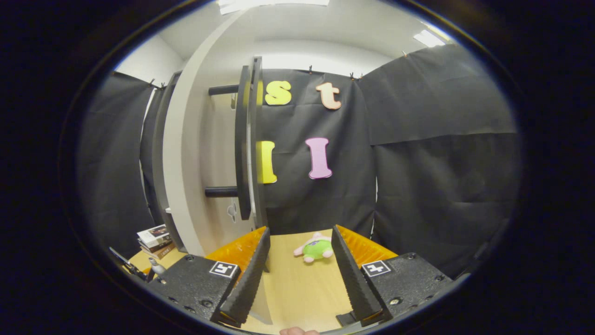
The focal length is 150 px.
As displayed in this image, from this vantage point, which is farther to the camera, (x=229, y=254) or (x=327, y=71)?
(x=327, y=71)

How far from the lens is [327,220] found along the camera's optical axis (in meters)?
1.009

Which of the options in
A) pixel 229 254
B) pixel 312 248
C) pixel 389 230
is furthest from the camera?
pixel 389 230

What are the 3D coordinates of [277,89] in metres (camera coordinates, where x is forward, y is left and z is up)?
(1.001, 0.165, 0.729)

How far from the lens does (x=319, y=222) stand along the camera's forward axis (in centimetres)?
100.6

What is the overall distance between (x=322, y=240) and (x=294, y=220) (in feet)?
1.277

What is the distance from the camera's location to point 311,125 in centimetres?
101.9

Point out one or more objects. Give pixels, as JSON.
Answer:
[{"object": "door", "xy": [195, 163]}]

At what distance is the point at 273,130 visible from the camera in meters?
0.989

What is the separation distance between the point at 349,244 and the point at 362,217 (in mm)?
1056

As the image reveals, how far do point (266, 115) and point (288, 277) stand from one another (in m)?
1.108

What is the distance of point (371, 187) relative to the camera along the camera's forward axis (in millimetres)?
1004

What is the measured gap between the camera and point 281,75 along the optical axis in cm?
101.6

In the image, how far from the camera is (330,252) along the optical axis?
56.4 cm

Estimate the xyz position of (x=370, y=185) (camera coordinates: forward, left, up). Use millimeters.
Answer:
(1004, -535, -124)

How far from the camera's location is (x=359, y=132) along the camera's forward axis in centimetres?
101.9

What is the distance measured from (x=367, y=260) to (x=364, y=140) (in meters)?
1.091

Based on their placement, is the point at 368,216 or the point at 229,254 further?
the point at 368,216
